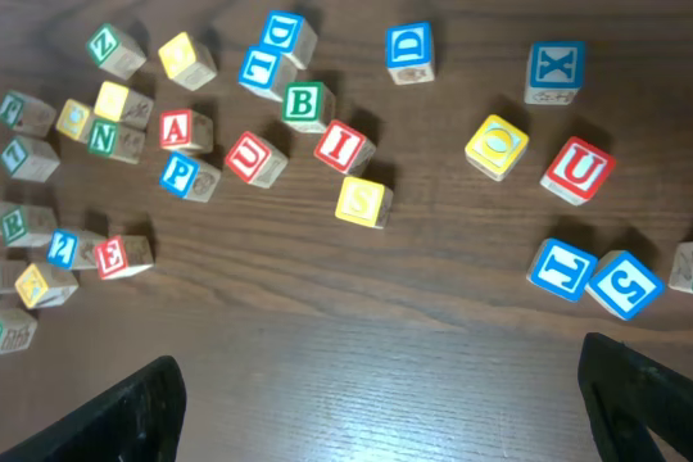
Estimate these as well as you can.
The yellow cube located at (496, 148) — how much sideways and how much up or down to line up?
right: 8.1 centimeters; up: 0.8 centimeters
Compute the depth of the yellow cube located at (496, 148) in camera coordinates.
26.7 centimeters
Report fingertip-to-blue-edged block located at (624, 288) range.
21.0 centimeters
